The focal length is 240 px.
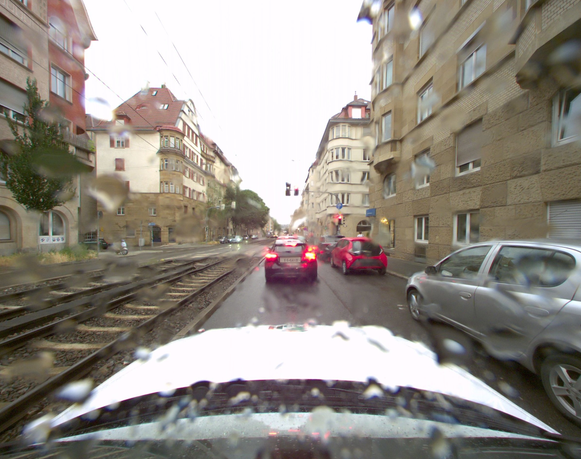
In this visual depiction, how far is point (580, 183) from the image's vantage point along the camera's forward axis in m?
5.66

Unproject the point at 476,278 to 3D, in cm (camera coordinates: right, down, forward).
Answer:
(231, 60, 299)

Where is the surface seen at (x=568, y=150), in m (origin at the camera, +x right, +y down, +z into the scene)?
(6.65, -1.86, 5.90)

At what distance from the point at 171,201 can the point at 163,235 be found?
5.15 m

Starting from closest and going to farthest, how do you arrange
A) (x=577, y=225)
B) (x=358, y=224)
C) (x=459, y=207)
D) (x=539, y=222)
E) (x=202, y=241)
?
1. (x=577, y=225)
2. (x=539, y=222)
3. (x=459, y=207)
4. (x=358, y=224)
5. (x=202, y=241)

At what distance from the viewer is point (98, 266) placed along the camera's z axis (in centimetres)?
1132

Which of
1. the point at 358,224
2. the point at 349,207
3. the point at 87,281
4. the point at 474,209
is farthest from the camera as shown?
the point at 358,224

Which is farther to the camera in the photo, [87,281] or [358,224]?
[358,224]

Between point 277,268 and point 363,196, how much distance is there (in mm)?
30008

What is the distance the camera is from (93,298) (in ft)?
17.9

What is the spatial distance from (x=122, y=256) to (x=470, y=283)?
1946cm

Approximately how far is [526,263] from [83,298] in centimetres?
825

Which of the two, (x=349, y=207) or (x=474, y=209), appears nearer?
(x=474, y=209)

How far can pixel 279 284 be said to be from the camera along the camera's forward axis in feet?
24.9

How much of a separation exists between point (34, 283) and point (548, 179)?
48.3ft

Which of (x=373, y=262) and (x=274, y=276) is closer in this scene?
(x=274, y=276)

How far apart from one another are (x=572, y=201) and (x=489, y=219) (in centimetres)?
217

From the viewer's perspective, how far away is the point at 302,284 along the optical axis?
7547 mm

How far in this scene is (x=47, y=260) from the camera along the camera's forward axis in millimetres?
11343

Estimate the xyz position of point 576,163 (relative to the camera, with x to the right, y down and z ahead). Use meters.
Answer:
(6.66, -1.51, 5.73)

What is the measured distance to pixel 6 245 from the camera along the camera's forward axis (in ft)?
44.4

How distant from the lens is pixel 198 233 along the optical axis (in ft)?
142

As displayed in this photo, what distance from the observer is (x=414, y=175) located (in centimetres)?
1282
